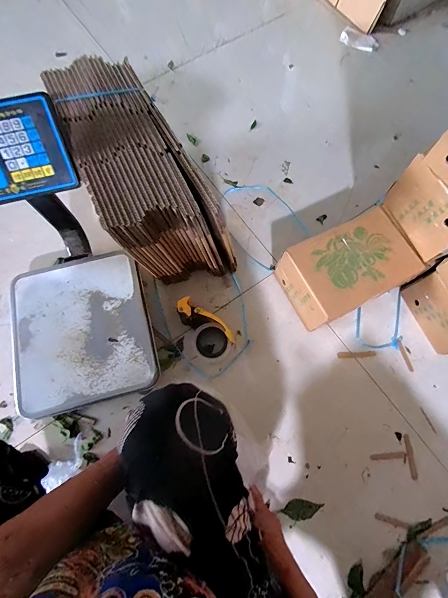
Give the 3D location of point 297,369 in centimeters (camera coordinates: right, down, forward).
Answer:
(18.6, 17.9, 76.6)

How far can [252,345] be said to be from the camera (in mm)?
772

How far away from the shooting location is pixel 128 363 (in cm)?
66.9

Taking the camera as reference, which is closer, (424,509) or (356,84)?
(424,509)

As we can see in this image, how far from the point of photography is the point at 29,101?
50.0cm

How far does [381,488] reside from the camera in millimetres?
698

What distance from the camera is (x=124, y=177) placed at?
54.3 cm

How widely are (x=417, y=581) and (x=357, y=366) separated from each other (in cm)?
44.6

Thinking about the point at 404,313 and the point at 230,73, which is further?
the point at 230,73

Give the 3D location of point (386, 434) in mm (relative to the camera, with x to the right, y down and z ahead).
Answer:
(392, 327, 731)

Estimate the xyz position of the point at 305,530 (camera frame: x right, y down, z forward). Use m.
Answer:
(0.180, 0.512, 0.668)

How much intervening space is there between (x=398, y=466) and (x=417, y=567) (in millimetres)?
185

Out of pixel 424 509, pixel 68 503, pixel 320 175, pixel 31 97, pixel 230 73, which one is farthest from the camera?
pixel 230 73

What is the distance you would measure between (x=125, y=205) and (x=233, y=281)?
0.379 metres

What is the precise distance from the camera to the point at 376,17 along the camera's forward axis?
3.680ft

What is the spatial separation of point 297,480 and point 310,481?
0.032 meters

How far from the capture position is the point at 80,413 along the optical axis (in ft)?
2.366

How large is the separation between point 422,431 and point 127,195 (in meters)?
0.846

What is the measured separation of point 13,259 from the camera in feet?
2.715

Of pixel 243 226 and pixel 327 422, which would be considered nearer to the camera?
pixel 327 422

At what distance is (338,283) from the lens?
2.174 ft

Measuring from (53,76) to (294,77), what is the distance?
82.3cm

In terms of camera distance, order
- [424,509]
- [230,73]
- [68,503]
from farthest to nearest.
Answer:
[230,73] > [424,509] > [68,503]
